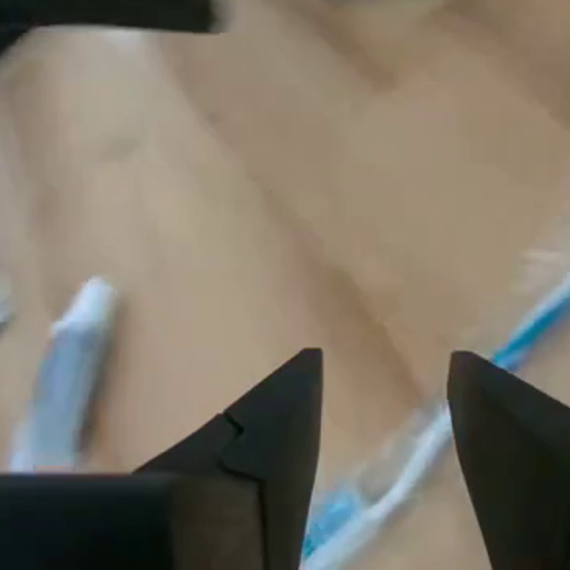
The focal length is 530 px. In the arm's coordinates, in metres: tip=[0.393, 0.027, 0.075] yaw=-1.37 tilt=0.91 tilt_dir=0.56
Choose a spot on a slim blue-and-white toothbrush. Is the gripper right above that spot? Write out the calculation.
Slim blue-and-white toothbrush: pixel (542, 321)
Spot straight below the gripper: (480, 438)
Gap right in the image ≈ 0.027 m
Gap up in the image ≈ 0.035 m
Image right, in the arm's axes = (cos(yaw), sin(yaw)) = (cos(-1.37), sin(-1.37)) = (0.199, -0.980)
Image up, in the arm's axes = (-sin(yaw), cos(yaw)) = (0.980, 0.199)
Move = gap right × image right + gap up × image up = 0.027 × (0.199, -0.980) + 0.035 × (0.980, 0.199) = (0.040, -0.019) m
Goal = tip + move = (0.393, 0.027) + (0.040, -0.019) = (0.433, 0.008) m
Distance to move = √(0.040² + (-0.019)²) = 0.044 m
Lined up (within 0.02 m)? 0.044 ≥ 0.02, so no
